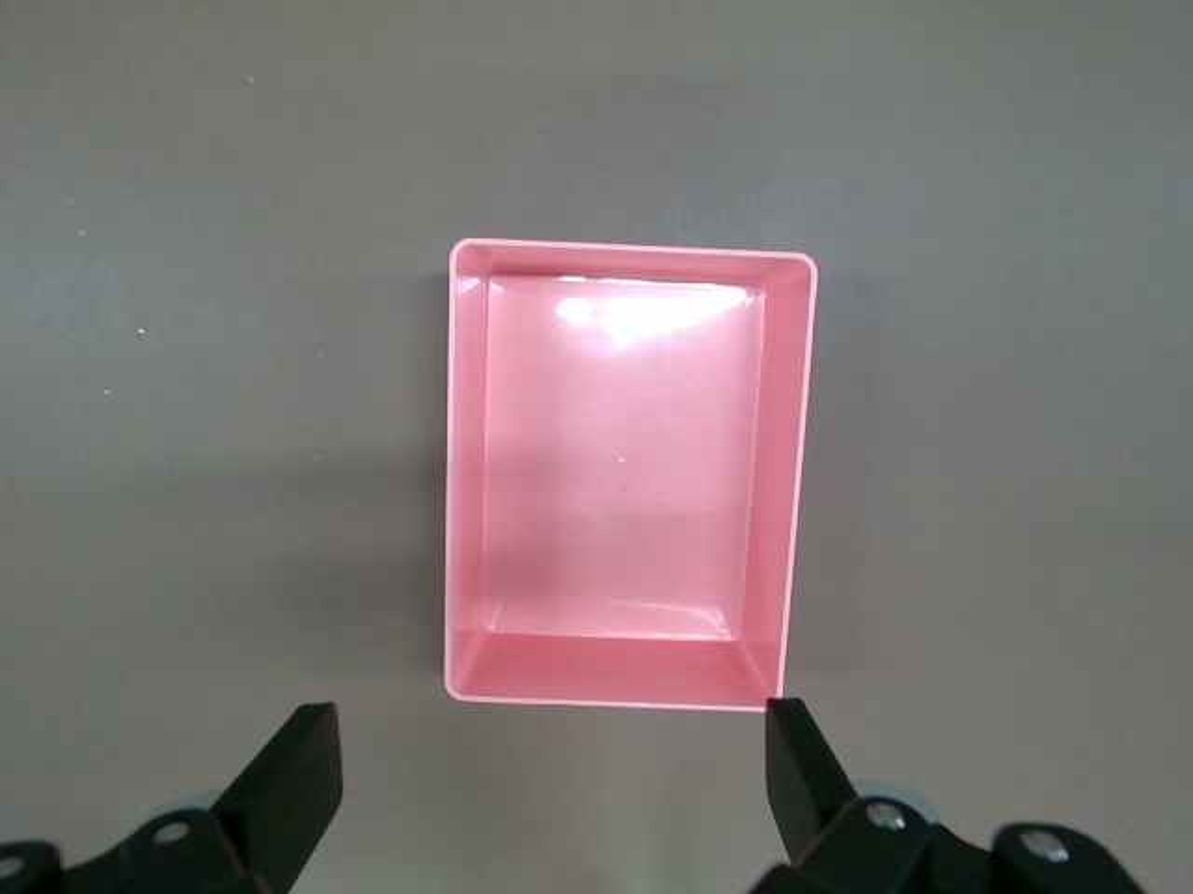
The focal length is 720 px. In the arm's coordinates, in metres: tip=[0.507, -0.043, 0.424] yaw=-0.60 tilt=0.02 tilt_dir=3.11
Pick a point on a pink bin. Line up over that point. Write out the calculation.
Pink bin: at (627, 380)
Spot straight below the gripper: (593, 455)
Error right in the picture ~ 0.029 m
Error up in the picture ~ 0.061 m
Picture right, in the arm's axes = (cos(yaw), sin(yaw)) = (cos(-0.60), sin(-0.60)) = (0.825, -0.565)
Picture up, in the arm's axes = (-sin(yaw), cos(yaw)) = (0.565, 0.825)
Move = error right * picture right + error up * picture up = 0.029 * (0.825, -0.565) + 0.061 * (0.565, 0.825) = (0.058, 0.034) m
Target = tip + move = (0.507, -0.043) + (0.058, 0.034) = (0.565, -0.009) m
Length of the move = sqrt(0.058**2 + 0.034**2) = 0.067 m
Already lined up (within 0.02 m)? 0.067 >= 0.02, so no
